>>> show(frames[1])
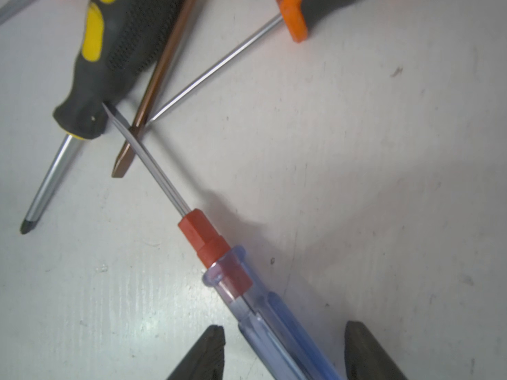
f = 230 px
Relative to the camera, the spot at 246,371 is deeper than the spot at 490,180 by 3.1cm.
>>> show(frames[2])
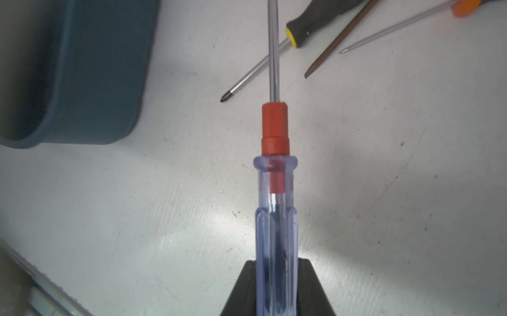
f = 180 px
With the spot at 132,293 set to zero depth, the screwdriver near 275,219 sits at -11.1cm.
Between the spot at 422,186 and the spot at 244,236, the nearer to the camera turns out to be the spot at 422,186.
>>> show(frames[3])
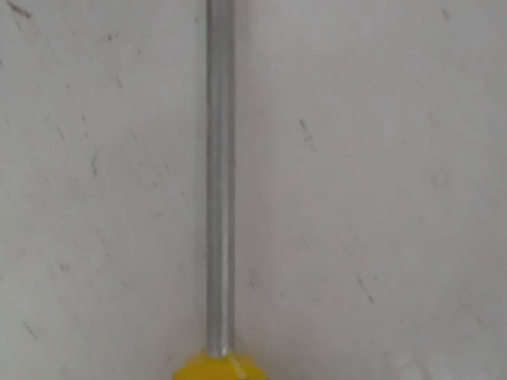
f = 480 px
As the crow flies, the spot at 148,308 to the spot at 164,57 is 4.2cm.
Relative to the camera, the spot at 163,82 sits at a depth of 8.7cm.
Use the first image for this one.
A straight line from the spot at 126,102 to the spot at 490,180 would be 15.2cm long.
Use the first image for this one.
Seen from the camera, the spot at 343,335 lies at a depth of 9.0cm.
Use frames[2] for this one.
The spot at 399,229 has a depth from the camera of 12.3cm.
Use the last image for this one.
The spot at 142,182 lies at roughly 8.7cm from the camera.
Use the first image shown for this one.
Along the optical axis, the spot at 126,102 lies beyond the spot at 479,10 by 4.3cm.
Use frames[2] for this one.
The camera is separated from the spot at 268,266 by 7.6cm.
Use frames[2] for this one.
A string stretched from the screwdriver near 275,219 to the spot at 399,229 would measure 10.2cm.
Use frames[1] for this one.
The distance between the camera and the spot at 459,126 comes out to 7.6cm.
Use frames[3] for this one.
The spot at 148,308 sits 8.5cm from the camera.
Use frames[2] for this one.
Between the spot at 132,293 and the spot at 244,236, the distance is 14.6cm.
